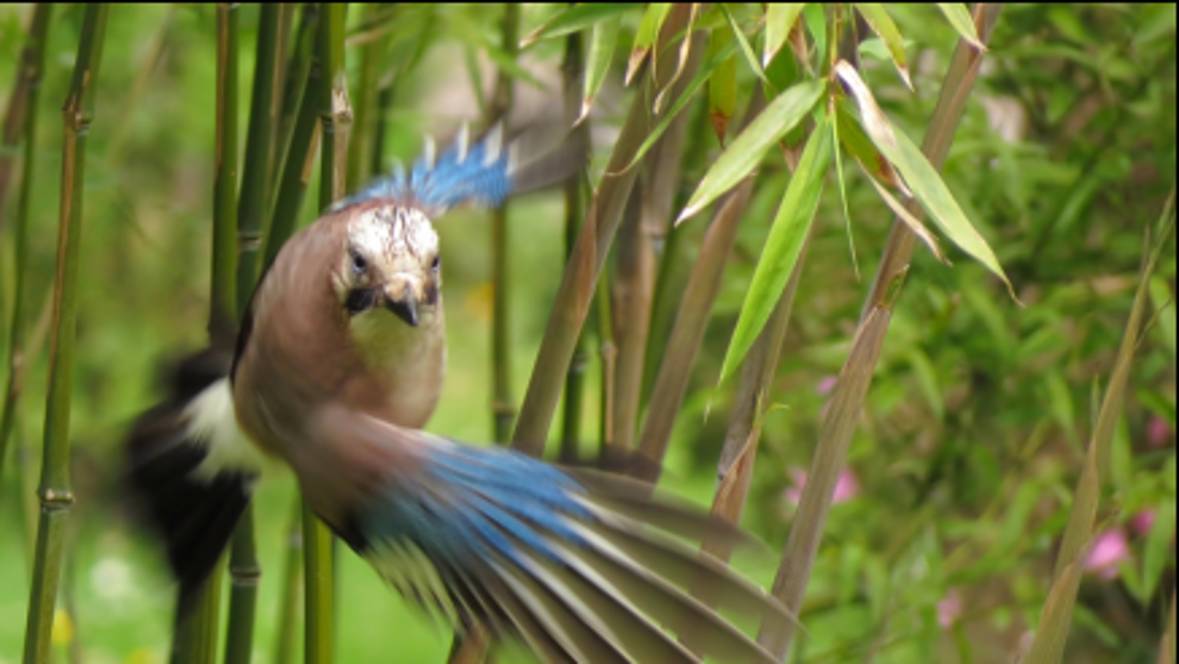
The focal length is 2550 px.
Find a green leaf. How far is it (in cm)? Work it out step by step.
Pixel: (781, 246)
Edges: (719, 384), (829, 130)
Span in pixels = sqrt((829 - 719)^2 + (384 - 130)^2) = 277 px
Real span ≈ 10.4 cm
Distance from the camera = focal length * real span / span in pixels = 2550 * 10.4 / 277 = 95.7 cm
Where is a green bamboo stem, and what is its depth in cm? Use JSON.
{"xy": [39, 578], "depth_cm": 113.1}
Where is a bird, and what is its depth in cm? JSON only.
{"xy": [430, 489], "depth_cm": 98.8}
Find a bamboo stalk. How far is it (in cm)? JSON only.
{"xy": [786, 597], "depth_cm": 106.9}
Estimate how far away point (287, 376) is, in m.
1.088
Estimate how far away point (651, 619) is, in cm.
91.6
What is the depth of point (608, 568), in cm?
92.5
